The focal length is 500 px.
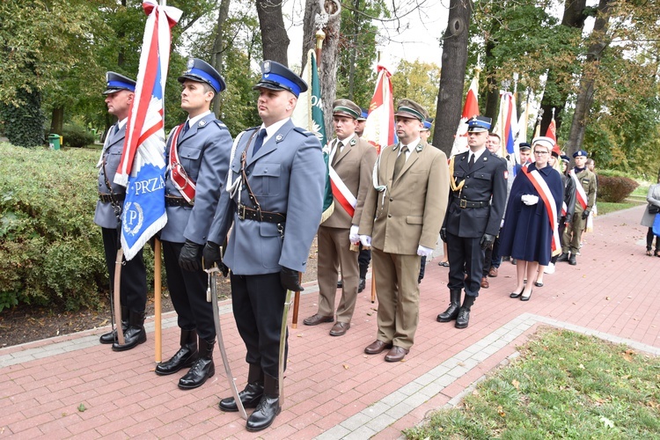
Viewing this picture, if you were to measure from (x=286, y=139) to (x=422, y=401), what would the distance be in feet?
7.25

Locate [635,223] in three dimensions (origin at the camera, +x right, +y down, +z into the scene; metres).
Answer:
(10.85, 0.14, 17.84)

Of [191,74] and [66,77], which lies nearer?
[191,74]

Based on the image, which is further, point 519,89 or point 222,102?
point 222,102

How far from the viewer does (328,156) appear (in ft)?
17.5

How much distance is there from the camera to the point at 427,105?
43031 mm

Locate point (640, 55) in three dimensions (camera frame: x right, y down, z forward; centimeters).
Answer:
(1080, -574, 1750)

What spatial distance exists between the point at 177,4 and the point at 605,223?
21759mm

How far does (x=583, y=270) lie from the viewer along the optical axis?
369 inches

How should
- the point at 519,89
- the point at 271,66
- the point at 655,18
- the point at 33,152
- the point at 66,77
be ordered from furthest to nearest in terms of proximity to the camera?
the point at 66,77 > the point at 519,89 > the point at 655,18 > the point at 33,152 > the point at 271,66

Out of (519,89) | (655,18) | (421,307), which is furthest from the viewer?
(519,89)

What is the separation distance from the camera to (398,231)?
4.49 metres

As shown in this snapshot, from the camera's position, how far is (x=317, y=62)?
534 centimetres

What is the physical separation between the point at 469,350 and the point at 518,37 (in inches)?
642

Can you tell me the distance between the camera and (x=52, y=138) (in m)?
24.9

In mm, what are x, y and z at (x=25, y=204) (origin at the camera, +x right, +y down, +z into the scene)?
(-2914, -147, 4805)

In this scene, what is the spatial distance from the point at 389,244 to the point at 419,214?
0.38 meters

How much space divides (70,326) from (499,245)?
18.9 ft

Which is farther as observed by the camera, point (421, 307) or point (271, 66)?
point (421, 307)

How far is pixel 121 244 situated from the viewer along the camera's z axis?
4.18 metres

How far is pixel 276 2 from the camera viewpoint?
9281 mm

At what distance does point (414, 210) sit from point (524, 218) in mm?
3259

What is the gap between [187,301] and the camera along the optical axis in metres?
4.02
